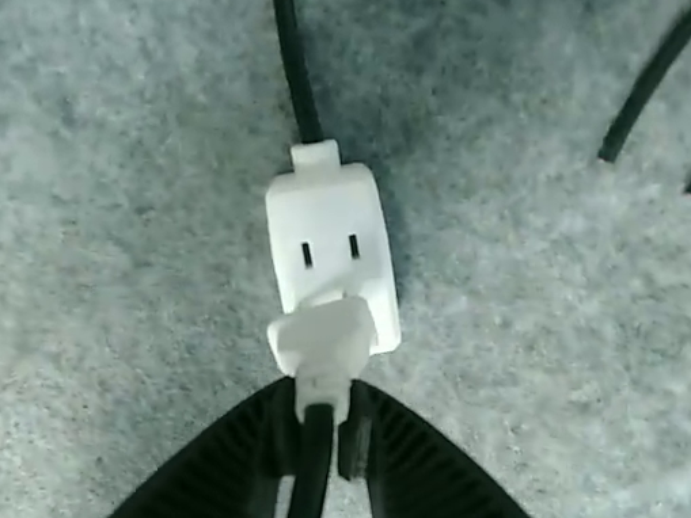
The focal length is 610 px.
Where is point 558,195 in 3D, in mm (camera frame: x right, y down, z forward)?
(58, -17, 165)

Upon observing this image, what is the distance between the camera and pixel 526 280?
173 millimetres

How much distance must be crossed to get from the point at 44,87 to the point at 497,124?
4.46 inches

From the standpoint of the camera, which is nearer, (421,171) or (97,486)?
(421,171)

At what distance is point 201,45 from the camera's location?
15.3 centimetres

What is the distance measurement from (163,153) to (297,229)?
4.2 cm

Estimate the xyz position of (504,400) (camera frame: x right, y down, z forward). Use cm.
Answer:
(4.8, 4.3, 18.4)

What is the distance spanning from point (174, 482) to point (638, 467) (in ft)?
0.520

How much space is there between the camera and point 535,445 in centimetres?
18.9

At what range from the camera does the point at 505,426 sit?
0.614 feet

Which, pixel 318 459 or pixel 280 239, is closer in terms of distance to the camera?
pixel 318 459

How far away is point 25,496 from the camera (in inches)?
7.49

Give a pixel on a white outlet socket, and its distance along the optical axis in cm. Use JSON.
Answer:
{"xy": [330, 242], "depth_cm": 14.8}

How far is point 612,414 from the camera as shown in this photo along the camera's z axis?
0.609 feet

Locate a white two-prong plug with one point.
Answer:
[323,335]

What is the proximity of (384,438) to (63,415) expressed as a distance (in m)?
0.117

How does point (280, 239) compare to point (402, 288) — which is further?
point (402, 288)

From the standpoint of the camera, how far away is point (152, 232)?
0.166 metres

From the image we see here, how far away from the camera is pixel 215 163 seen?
0.529 feet
